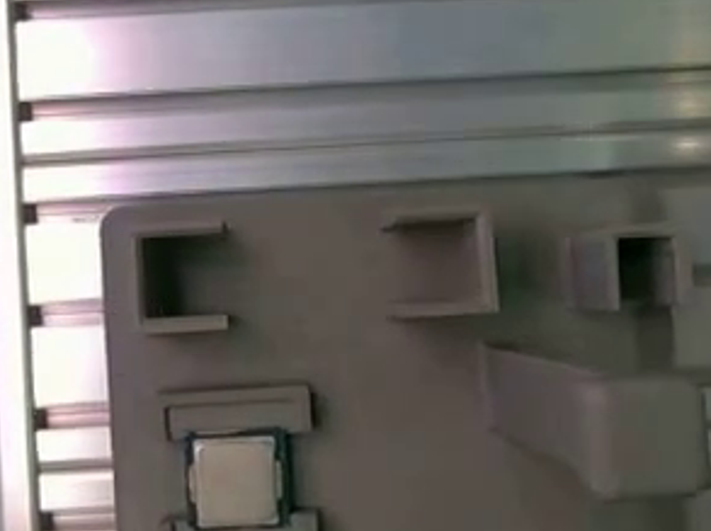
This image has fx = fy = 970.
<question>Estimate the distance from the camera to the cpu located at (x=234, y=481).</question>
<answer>about 353 mm</answer>
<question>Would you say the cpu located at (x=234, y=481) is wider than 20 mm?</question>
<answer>yes</answer>
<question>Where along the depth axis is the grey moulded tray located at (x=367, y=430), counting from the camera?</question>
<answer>about 369 mm</answer>
